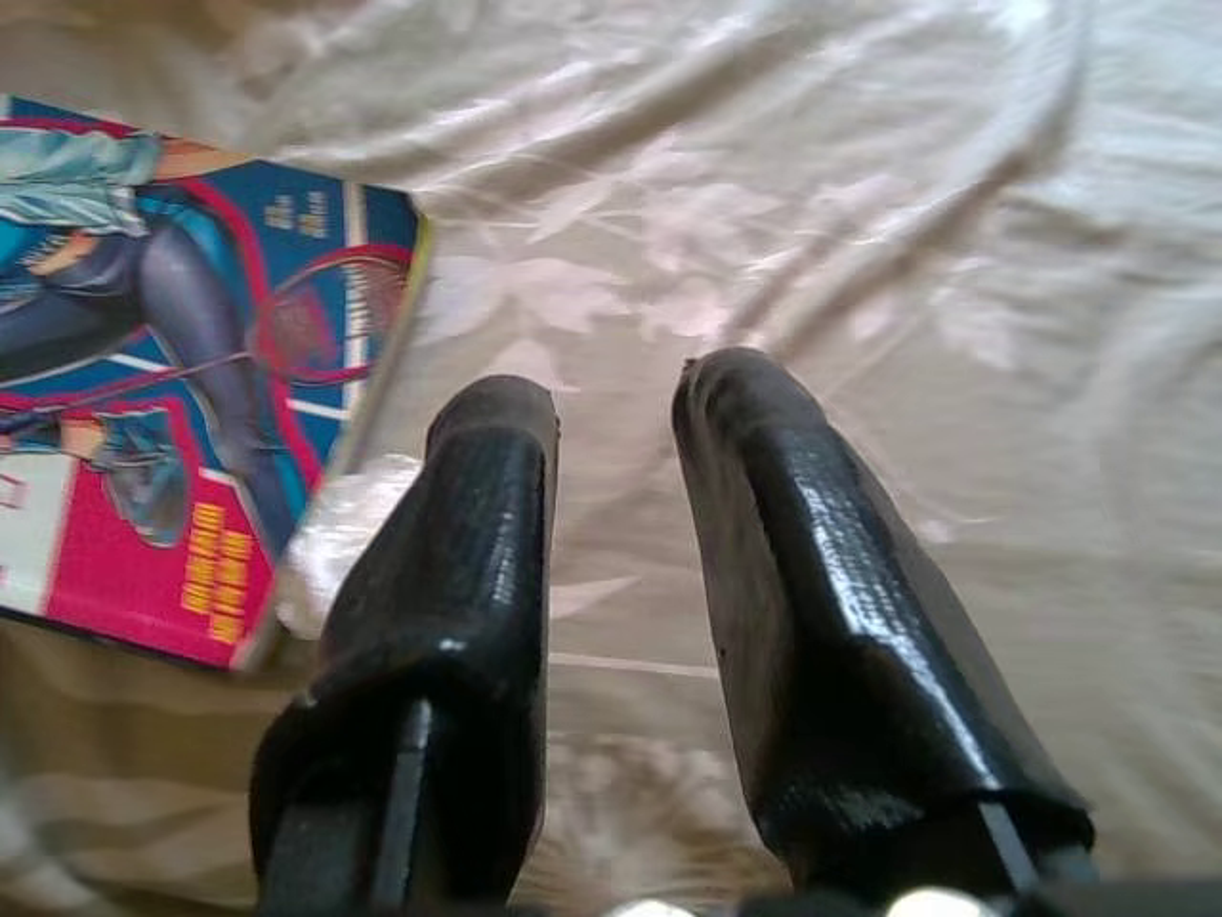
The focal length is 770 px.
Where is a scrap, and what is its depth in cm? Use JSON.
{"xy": [346, 535], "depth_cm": 21.6}
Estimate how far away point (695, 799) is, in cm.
22.2
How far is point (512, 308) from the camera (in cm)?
27.0
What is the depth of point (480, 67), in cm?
31.1
